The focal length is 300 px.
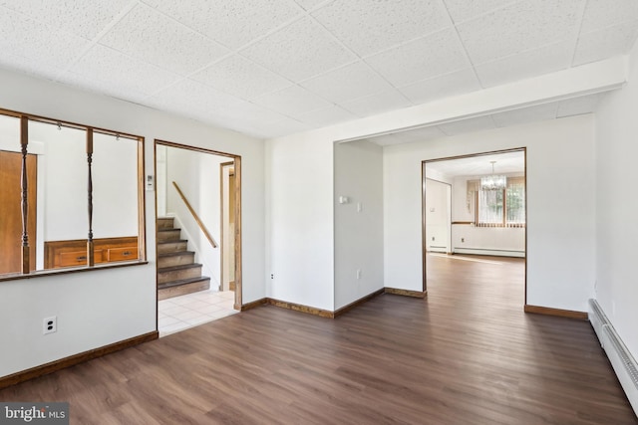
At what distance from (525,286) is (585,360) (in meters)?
1.44

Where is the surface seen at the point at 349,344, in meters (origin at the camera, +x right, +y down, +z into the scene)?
(0.31, 1.34, 3.07)

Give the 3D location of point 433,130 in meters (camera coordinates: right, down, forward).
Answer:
(1.58, -1.13, 4.21)

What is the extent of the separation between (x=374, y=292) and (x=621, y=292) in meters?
2.90

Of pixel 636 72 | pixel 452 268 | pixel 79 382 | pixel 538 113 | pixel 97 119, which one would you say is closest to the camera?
pixel 636 72

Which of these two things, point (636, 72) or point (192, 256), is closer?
point (636, 72)

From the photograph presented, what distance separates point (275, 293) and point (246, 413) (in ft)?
8.02

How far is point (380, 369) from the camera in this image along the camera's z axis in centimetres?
256

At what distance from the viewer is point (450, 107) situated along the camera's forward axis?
3014mm

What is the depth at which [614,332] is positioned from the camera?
256cm

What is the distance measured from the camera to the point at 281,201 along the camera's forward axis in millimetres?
4402

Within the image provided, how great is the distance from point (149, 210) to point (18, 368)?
160cm

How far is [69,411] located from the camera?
205cm

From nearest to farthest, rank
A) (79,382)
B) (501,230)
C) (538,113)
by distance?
(79,382)
(538,113)
(501,230)

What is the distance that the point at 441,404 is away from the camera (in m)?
2.08

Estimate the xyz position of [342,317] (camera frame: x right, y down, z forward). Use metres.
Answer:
(0.30, 1.35, 3.92)

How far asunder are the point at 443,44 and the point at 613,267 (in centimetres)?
247

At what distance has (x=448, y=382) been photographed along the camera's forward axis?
2348 millimetres

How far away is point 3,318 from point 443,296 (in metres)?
5.06

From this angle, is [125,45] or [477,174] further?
[477,174]

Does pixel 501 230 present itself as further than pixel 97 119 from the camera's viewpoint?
Yes

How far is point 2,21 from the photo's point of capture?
1.77 metres

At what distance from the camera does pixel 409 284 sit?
16.0 feet
